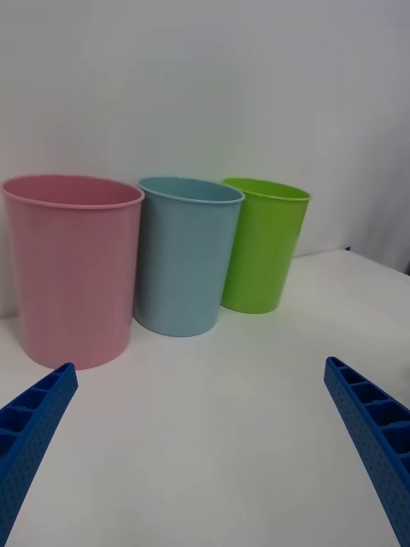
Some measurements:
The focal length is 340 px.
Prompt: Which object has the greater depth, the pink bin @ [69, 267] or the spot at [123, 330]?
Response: the spot at [123, 330]

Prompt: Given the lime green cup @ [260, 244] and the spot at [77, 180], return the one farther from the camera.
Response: the lime green cup @ [260, 244]

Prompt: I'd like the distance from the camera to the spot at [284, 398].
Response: roughly 44 centimeters

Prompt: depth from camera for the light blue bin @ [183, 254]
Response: roughly 48 centimeters

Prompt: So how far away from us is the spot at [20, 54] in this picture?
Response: roughly 41 centimeters

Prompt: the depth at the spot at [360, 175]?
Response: roughly 95 centimeters

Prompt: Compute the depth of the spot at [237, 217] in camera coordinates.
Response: roughly 50 centimeters

